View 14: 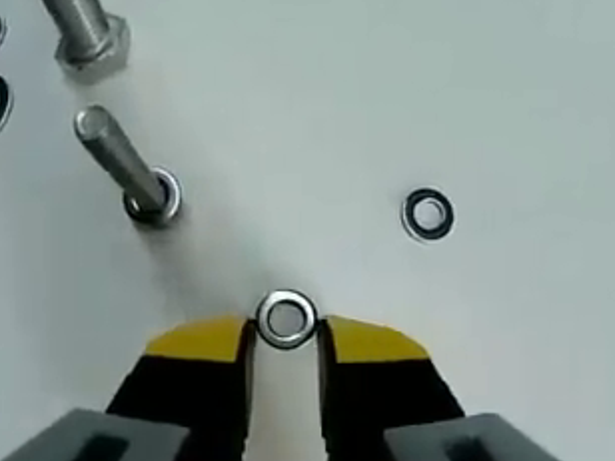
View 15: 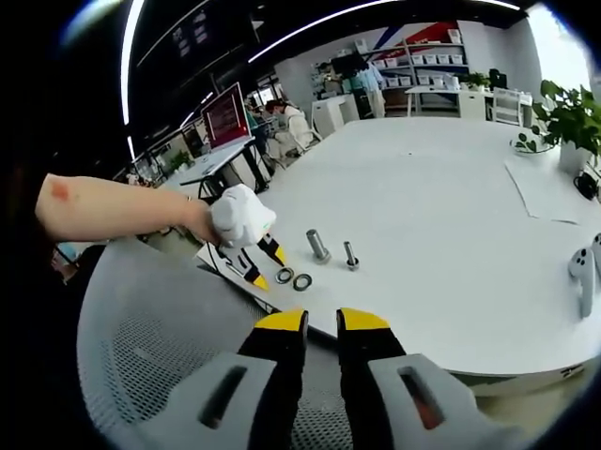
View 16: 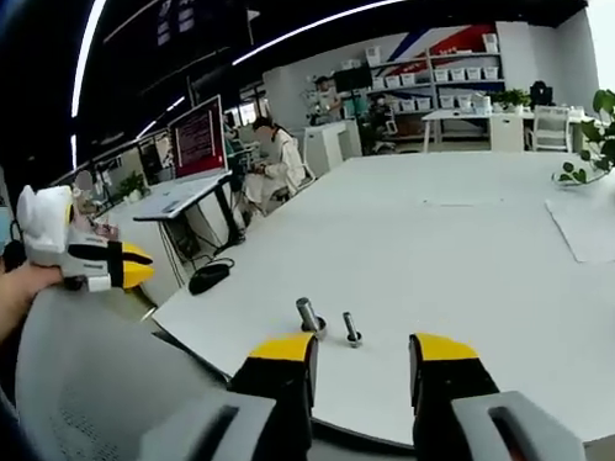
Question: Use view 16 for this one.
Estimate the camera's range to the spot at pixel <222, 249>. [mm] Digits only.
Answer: 725

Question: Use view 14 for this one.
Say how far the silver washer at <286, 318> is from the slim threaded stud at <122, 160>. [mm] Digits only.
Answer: 70

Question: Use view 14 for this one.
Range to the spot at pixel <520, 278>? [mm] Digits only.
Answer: 143

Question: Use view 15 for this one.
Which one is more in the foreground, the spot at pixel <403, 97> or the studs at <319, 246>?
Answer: studs at <319, 246>

